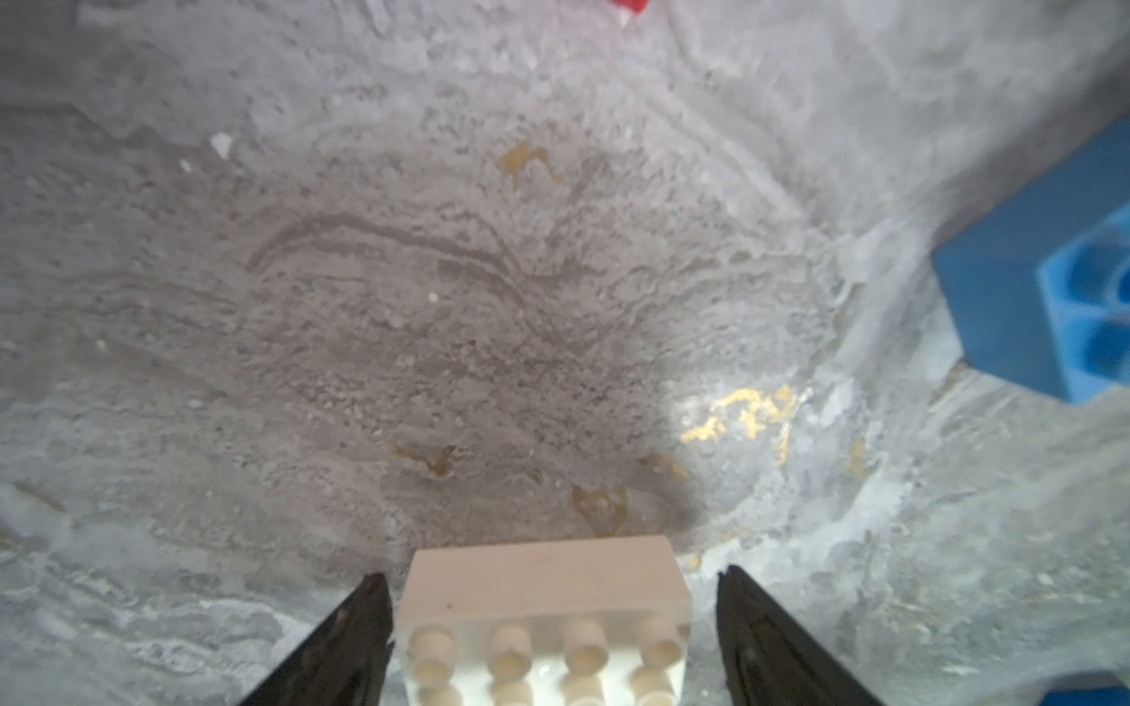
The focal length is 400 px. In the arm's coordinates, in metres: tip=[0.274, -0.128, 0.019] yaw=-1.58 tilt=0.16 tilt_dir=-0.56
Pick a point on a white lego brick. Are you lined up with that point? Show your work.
White lego brick: at (544, 611)
Going straight down, the gripper lands at: (555, 585)
Offset right in the image ≈ -0.003 m
Offset up in the image ≈ 0.009 m, ignoring height (the point only appears below the landing spot because of the viewpoint)
Image right, in the arm's axes = (cos(yaw), sin(yaw)) = (cos(-1.58), sin(-1.58)) = (-0.009, -1.000)
Image up, in the arm's axes = (-sin(yaw), cos(yaw)) = (1.000, -0.009)
Move = offset right · image right + offset up · image up = -0.003 · (-0.009, -1.000) + 0.009 · (1.000, -0.009) = (0.009, 0.003) m
Target = tip + move = (0.274, -0.128) + (0.009, 0.003) = (0.283, -0.125) m
Distance to move = √(0.009² + 0.003²) = 0.009 m
Lined up (within 0.02 m)? 0.009 < 0.02, so yes
